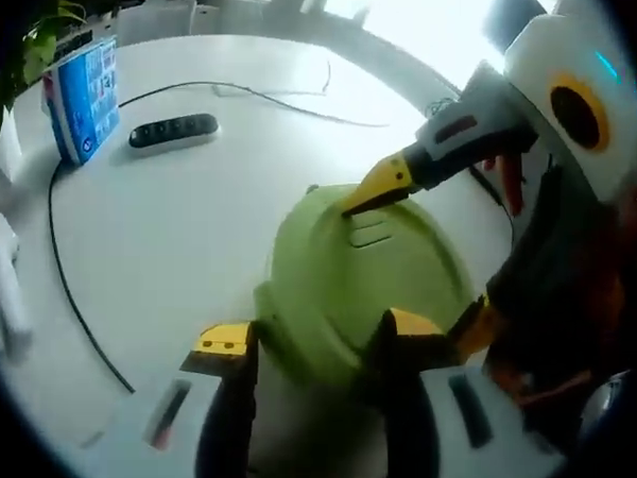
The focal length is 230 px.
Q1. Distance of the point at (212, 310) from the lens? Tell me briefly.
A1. Looks like 0.157 meters.

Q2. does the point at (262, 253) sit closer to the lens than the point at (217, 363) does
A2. Nope.

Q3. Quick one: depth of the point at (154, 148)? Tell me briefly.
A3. Approximately 0.194 meters.

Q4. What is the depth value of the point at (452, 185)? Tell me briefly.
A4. Roughly 0.453 meters from the viewpoint.

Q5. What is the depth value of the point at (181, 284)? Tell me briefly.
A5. Its depth is about 0.154 meters.

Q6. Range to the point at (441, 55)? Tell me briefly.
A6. The depth is 0.835 meters.

